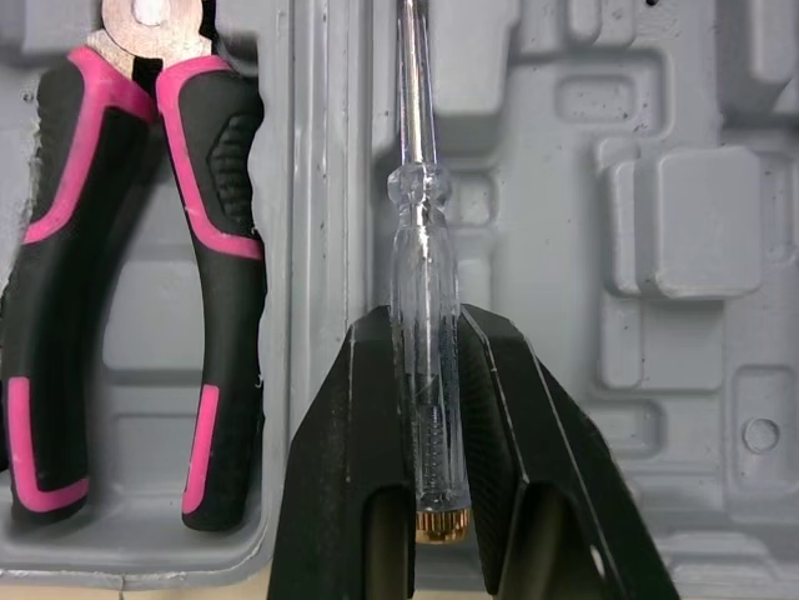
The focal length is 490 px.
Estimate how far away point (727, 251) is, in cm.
9.6
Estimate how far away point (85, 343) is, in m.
0.114
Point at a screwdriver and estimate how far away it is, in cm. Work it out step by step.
Position in the image: (416, 236)
Endpoints: (392, 273), (456, 269)
Span in the image = √((456 - 392)² + (273 - 269)²) = 64 px
Physical span ≈ 1.3 cm
Depth = focal length · physical span / span in the image = 490 · 1.3 / 64 = 10.0 cm
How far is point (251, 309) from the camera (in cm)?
10.1
